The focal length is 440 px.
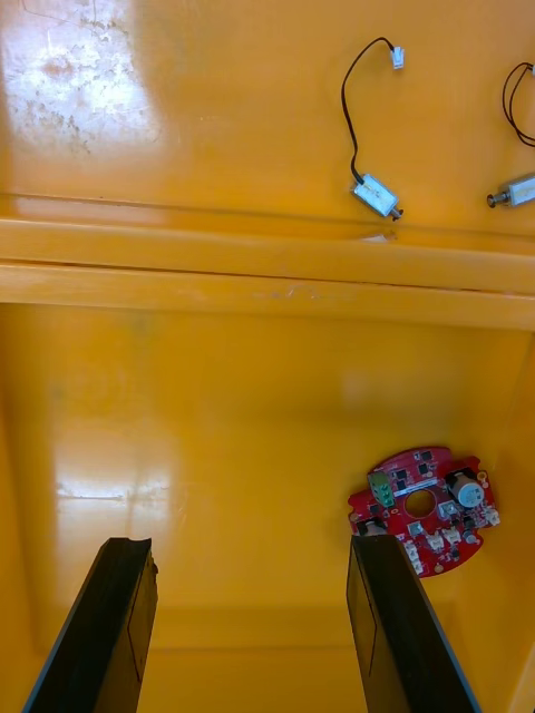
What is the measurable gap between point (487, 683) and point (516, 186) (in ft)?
1.040

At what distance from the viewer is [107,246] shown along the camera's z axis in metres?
0.157

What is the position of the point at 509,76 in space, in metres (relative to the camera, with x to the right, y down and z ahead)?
(0.120, -0.128, 0.205)

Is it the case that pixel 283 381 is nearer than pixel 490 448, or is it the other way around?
pixel 283 381

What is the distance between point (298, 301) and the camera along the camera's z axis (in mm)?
168

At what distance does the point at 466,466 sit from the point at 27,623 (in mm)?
311

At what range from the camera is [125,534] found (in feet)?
0.921

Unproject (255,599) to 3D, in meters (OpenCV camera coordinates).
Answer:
(-0.001, 0.180, 0.307)

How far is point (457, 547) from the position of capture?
0.280 meters

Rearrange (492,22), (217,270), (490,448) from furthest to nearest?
(490,448) > (492,22) > (217,270)

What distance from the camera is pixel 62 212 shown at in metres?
0.194

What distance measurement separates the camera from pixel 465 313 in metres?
0.174

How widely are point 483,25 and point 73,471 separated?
1.036 ft

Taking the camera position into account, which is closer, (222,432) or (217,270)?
(217,270)

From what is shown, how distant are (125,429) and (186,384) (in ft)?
0.152

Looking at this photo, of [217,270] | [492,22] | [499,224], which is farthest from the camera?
[499,224]

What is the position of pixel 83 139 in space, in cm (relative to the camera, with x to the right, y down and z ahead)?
(-8.1, -9.6, 20.2)

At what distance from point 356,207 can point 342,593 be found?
263mm

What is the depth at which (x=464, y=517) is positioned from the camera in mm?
274

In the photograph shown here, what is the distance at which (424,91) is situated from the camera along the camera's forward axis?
0.673 feet

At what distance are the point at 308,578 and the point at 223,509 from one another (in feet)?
0.279

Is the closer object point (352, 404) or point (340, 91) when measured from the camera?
point (340, 91)

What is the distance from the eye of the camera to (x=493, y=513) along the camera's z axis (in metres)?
0.271
